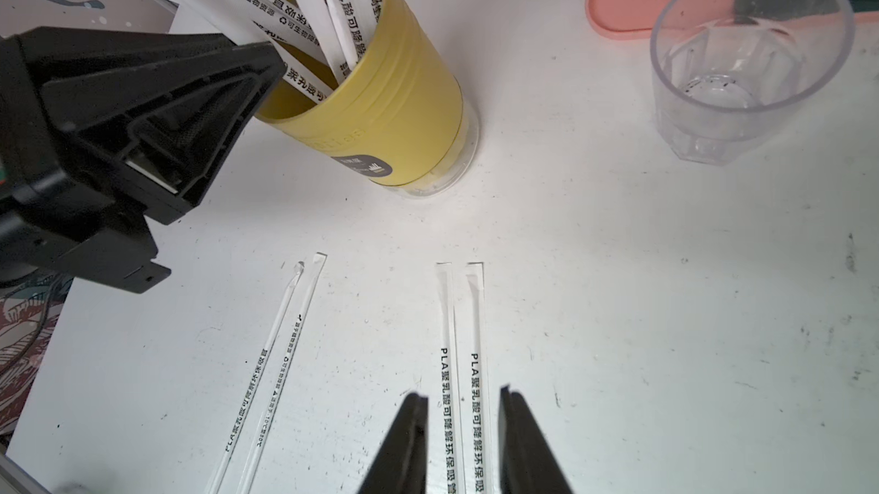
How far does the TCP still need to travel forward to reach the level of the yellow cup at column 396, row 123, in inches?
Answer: 6.6 in
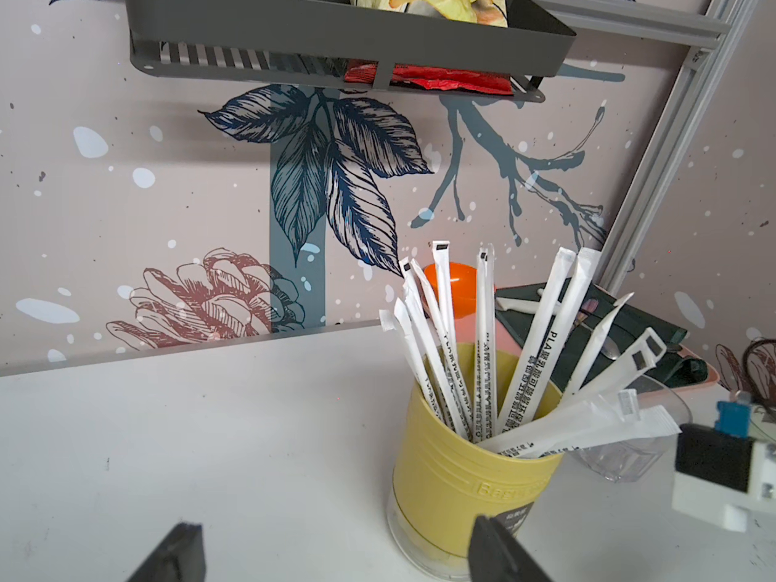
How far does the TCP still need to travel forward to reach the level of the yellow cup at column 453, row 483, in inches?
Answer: 5.6 in
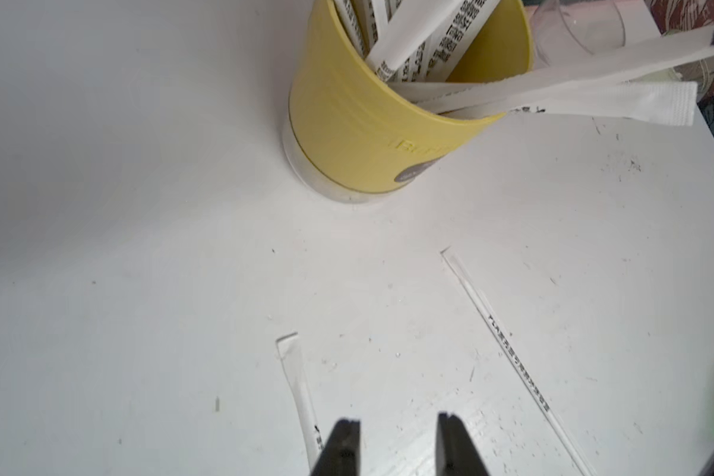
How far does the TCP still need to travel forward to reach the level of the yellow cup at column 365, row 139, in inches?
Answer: 5.5 in
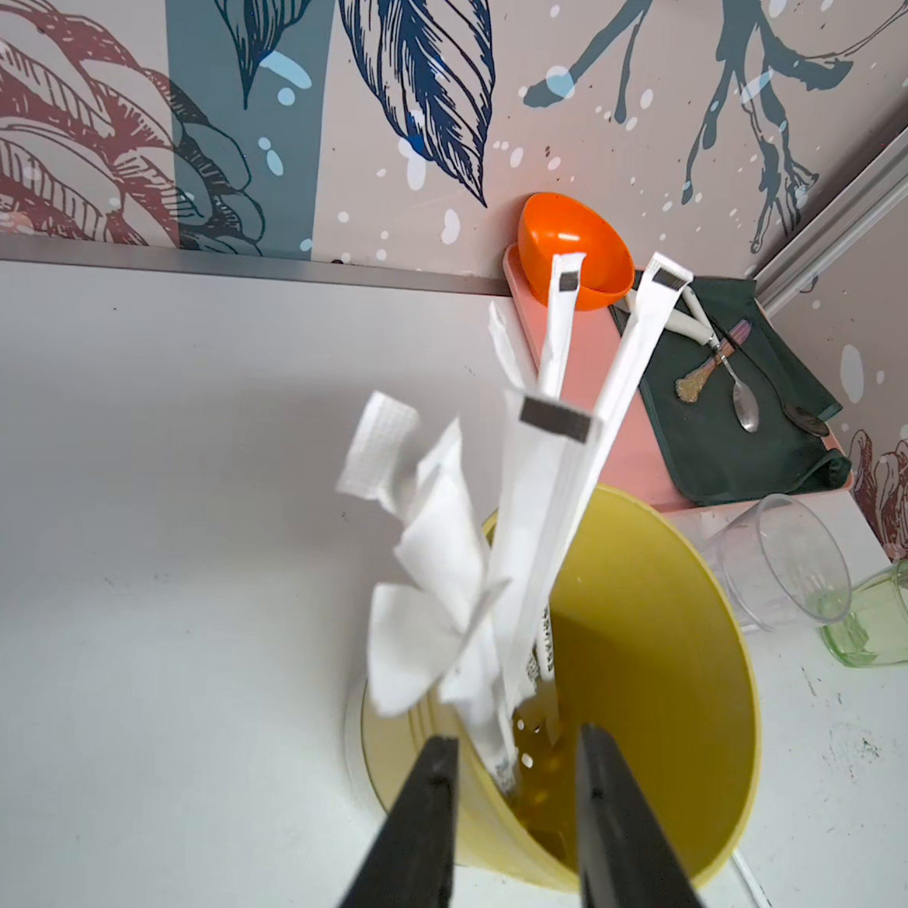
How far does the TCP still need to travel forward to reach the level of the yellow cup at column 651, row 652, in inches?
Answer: 3.9 in
